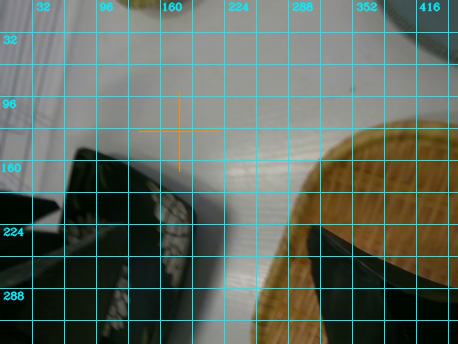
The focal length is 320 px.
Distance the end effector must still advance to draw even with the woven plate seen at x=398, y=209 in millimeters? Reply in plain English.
The fingertips would draw even with the woven plate seen at x=398, y=209 after a forward move of 20mm.
